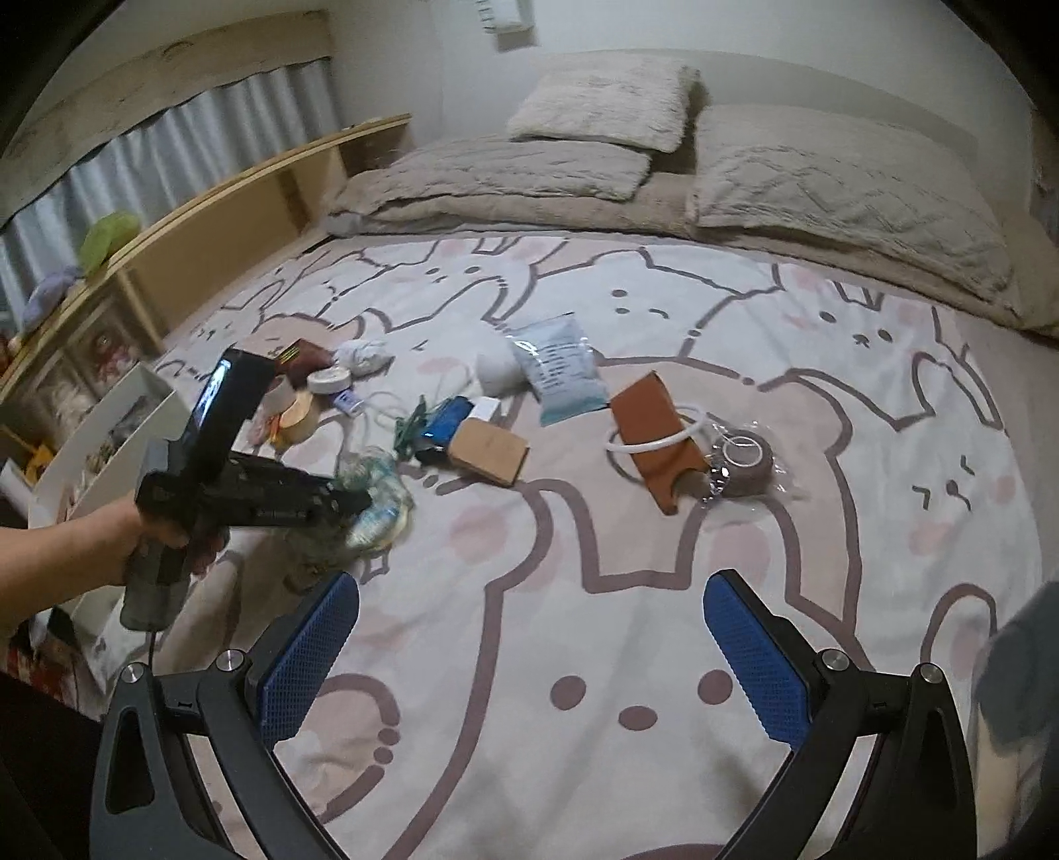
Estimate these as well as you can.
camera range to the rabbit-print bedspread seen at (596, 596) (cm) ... 23.6
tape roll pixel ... (745, 460)
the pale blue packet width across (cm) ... 6.5
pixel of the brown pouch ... (652, 437)
